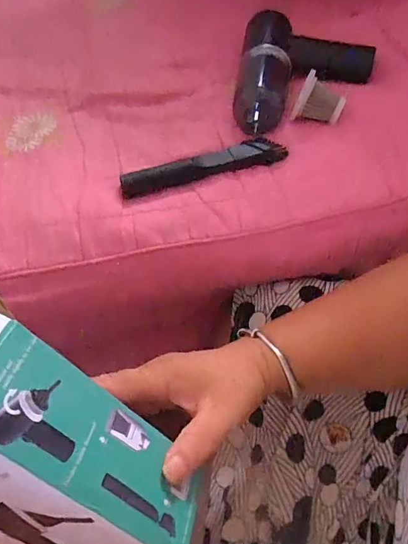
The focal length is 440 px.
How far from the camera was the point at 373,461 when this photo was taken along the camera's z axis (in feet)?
1.25

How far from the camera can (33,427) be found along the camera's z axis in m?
0.21

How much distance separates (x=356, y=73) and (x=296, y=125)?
13.6cm

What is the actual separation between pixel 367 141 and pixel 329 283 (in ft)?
0.50

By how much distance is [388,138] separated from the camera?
1.468 ft

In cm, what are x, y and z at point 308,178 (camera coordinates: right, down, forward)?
(10.2, -9.2, 42.5)

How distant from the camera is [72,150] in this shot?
454mm

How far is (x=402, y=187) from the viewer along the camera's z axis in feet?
1.38

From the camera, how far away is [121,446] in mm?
245

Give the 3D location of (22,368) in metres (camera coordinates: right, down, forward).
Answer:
(-0.091, 0.048, 0.221)

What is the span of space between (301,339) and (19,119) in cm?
38.4

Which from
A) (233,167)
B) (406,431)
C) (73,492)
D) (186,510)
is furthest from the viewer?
(233,167)

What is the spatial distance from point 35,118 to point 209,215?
0.24 metres

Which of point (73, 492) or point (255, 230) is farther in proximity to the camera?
point (255, 230)

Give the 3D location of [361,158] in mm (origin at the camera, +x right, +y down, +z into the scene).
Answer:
(160, -115, 440)

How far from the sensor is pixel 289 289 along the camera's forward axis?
1.393 ft

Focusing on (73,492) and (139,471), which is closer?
(73,492)

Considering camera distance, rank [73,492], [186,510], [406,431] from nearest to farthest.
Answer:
[73,492] → [186,510] → [406,431]

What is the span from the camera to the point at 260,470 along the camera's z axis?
15.94 inches

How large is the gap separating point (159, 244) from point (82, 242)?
0.221ft

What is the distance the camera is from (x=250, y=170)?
42.1cm

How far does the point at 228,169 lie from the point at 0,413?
11.51 inches
